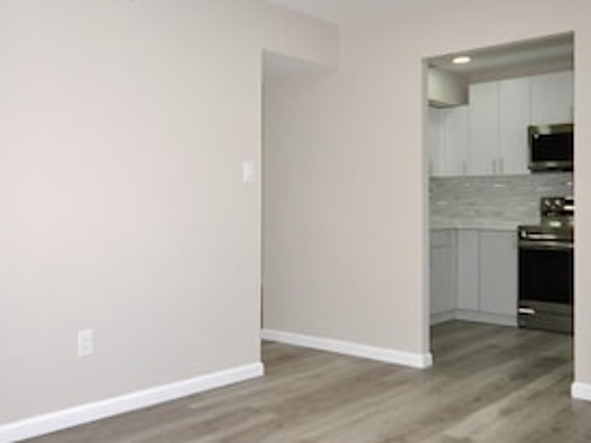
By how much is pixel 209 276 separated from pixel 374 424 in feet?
4.23

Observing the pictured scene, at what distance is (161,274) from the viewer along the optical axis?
12.1ft

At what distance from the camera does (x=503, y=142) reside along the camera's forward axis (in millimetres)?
6288

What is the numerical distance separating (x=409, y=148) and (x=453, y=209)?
2558mm

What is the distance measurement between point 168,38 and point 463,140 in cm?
372

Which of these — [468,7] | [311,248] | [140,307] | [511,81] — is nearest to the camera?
[140,307]

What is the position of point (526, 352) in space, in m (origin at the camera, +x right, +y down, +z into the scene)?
(1.69, 0.97, 5.20)

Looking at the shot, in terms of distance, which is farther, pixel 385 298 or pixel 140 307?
pixel 385 298

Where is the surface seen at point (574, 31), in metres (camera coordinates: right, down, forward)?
(1.62, -1.13, 4.07)

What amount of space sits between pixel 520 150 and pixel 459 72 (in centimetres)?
96

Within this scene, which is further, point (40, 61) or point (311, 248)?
point (311, 248)

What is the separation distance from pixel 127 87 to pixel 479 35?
2.36 metres

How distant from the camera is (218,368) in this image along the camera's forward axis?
4.06 m

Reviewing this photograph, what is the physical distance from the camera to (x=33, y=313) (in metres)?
2.99

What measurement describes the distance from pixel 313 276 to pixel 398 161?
115 cm

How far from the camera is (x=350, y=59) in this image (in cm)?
499

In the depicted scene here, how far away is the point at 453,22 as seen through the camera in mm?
4494

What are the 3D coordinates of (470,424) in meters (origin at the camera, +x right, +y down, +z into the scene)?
(0.86, 1.03, 3.51)

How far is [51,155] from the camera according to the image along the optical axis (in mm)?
3032

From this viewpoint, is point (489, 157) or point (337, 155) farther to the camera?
point (489, 157)

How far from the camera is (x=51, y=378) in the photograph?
3.09m

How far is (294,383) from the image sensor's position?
419 centimetres

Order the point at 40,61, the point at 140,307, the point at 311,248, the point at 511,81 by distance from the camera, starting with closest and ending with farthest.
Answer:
the point at 40,61
the point at 140,307
the point at 311,248
the point at 511,81
